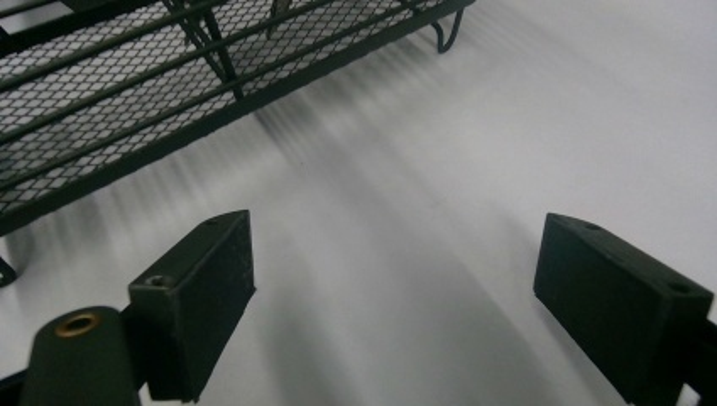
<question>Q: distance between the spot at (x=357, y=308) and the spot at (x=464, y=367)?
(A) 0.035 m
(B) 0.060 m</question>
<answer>A</answer>
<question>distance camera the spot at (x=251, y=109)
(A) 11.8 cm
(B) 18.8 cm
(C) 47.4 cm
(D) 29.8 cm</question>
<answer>A</answer>
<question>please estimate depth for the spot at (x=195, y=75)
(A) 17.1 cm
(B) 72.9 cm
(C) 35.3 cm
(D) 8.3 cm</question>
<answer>A</answer>
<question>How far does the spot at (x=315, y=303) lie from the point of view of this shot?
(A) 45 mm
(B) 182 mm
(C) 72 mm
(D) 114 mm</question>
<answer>D</answer>
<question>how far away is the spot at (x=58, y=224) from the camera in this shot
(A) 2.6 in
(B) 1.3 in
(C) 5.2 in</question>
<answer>C</answer>
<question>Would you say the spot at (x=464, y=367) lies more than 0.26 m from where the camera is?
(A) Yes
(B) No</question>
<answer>B</answer>
